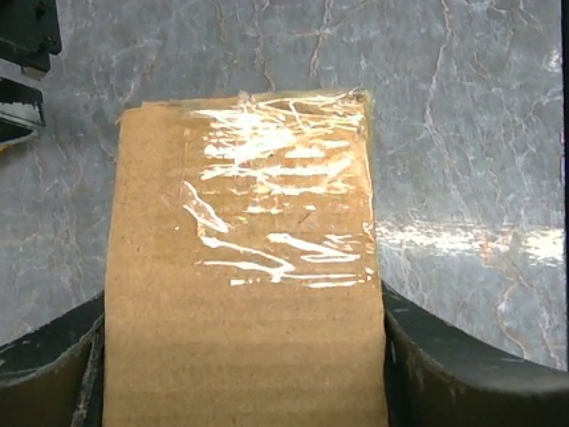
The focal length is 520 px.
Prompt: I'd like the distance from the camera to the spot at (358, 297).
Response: 9.9 cm

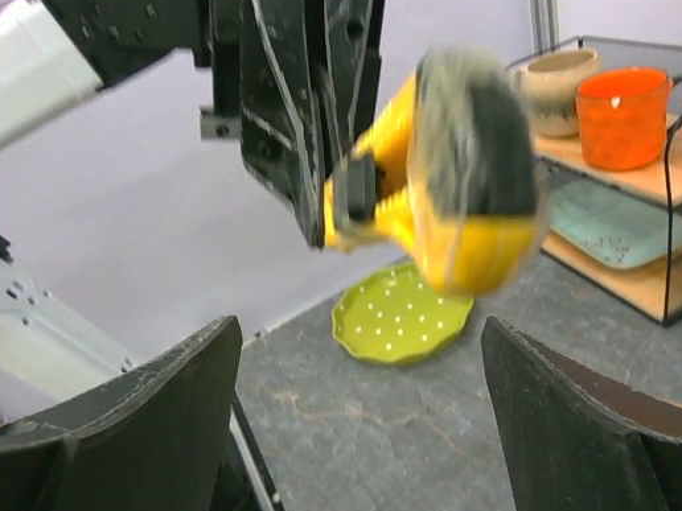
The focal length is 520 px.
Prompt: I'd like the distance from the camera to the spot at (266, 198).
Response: 77.8 cm

